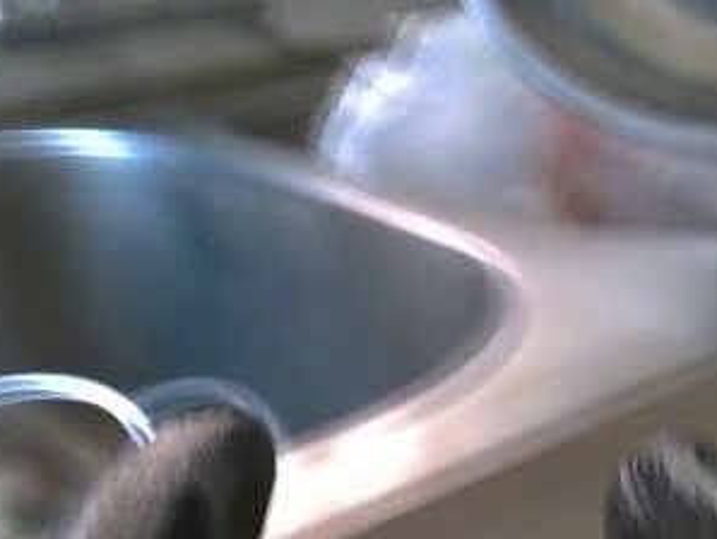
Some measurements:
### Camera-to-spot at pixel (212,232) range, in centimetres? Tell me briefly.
Estimated at 50.3 centimeters.

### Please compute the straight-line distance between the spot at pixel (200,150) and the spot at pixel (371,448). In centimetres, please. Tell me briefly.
Best guess: 32.8 centimeters.

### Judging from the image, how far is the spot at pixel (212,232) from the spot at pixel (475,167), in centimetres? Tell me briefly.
approx 17.0 centimeters

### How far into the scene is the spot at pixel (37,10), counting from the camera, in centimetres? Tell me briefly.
The depth is 53.6 centimeters.

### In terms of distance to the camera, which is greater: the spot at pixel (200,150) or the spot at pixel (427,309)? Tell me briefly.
Looks like the spot at pixel (200,150).

